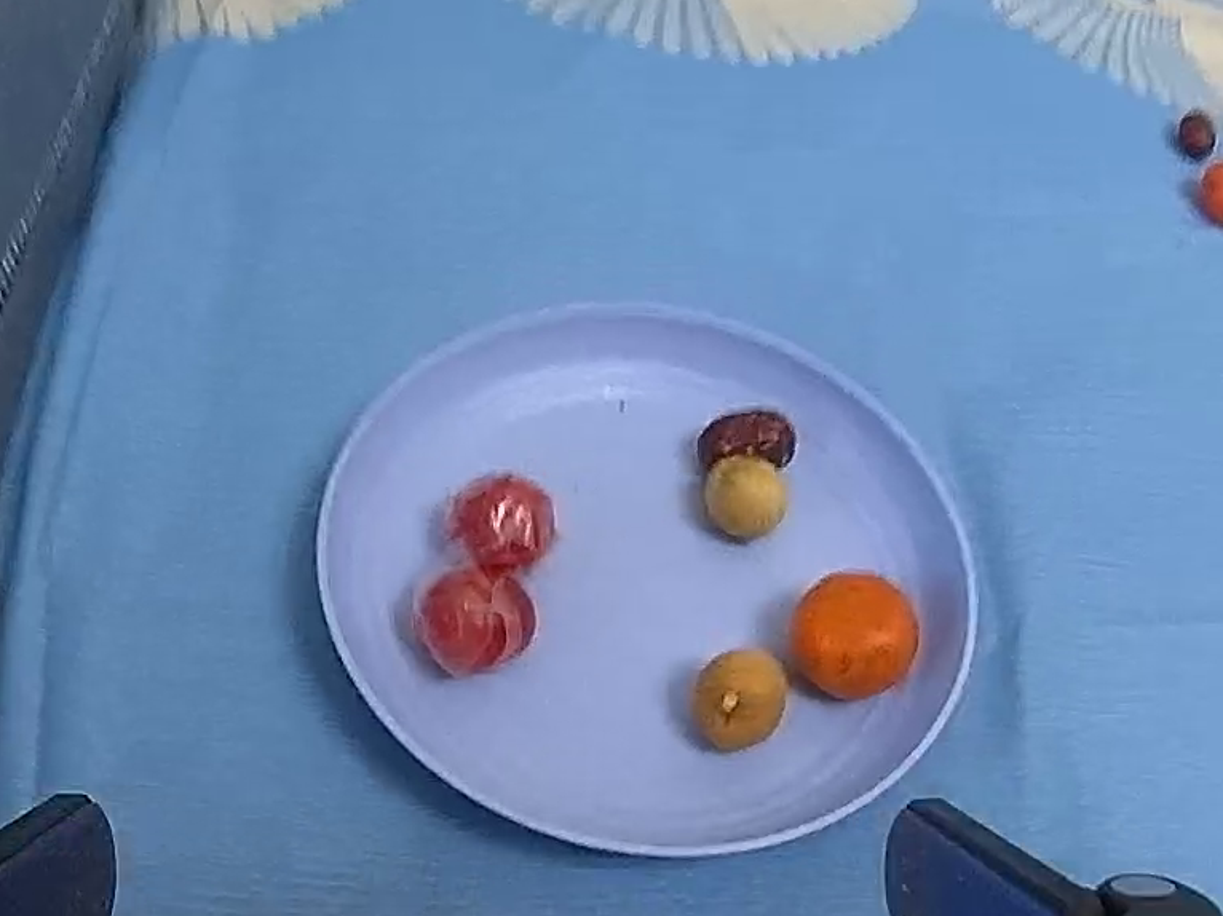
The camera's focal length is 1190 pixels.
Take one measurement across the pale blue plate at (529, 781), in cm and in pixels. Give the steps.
Real size ≈ 19.6 cm
Edges: (322, 499), (968, 665)
Size in the image = √((968 − 322)² + (665 − 499)²) = 667 px
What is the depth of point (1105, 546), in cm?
37.9
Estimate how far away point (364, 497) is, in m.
0.358
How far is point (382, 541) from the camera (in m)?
0.354
